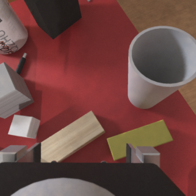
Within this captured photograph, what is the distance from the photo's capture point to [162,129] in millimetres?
192

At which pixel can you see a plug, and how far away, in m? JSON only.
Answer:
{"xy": [21, 64], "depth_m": 0.274}

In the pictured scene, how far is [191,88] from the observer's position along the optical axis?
1028 mm

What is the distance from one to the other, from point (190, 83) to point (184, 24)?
513 millimetres

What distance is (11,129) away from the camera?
0.213m

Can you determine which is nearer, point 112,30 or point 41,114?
point 41,114

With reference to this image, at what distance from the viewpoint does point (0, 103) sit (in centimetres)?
21.2

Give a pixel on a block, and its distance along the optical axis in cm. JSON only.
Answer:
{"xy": [1, 91], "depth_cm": 20.7}

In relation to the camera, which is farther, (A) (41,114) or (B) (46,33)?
(B) (46,33)

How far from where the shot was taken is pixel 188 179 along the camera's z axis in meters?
0.201

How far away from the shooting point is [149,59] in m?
0.202

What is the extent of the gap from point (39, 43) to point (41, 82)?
8.4 centimetres

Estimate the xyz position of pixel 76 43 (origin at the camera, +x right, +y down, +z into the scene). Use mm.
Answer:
(-41, -103, 290)

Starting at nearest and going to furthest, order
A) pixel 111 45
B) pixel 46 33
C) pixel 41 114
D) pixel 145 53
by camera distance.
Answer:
pixel 145 53
pixel 41 114
pixel 111 45
pixel 46 33

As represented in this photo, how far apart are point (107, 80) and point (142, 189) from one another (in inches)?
7.90

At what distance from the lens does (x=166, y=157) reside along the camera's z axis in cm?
21.2

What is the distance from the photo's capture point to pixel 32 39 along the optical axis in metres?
0.302

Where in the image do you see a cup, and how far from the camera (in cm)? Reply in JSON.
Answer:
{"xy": [161, 64], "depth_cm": 20.2}

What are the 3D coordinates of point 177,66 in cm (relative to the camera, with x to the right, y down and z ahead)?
(9.3, -3.7, 18.1)

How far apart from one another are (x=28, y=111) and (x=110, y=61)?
16.1 centimetres
